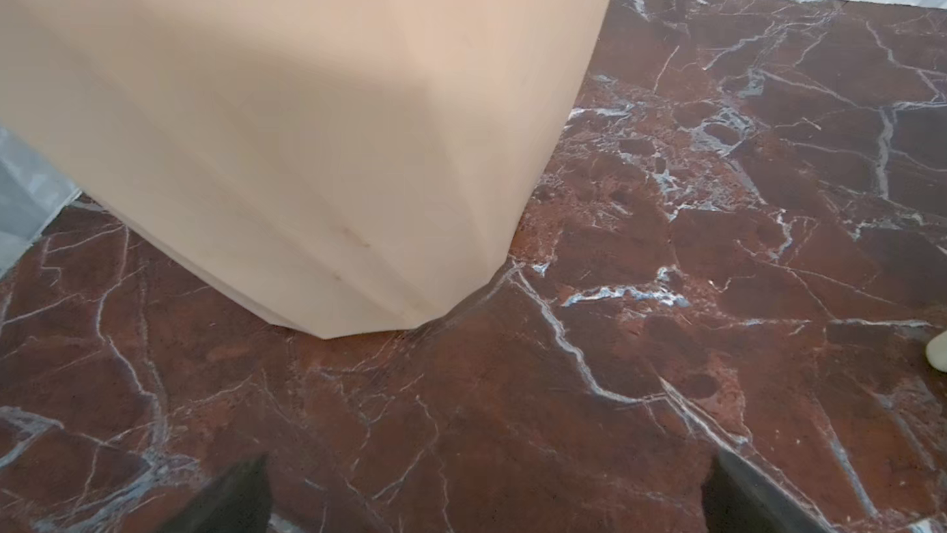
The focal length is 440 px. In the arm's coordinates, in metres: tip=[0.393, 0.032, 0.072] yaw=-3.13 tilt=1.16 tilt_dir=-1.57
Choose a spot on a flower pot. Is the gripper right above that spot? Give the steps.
Flower pot: at (268, 78)
Where the gripper would land: (481, 525)
Error right in the picture: about -0.035 m
Error up in the picture: about 0.038 m
Picture right, in the arm's axes = (cos(yaw), sin(yaw)) = (cos(-3.13), sin(-3.13)) = (-1.000, -0.012)
Picture up, in the arm's axes = (-sin(yaw), cos(yaw)) = (0.012, -1.000)
Move = error right * picture right + error up * picture up = -0.035 * (-1.000, -0.012) + 0.038 * (0.012, -1.000) = (0.035, -0.038) m
Target = tip + move = (0.393, 0.032) + (0.035, -0.038) = (0.428, -0.006) m
Distance to move = sqrt(0.035^2 + (-0.038)^2) = 0.052 m
Lined up (within 0.02 m)? 0.052 >= 0.02, so no
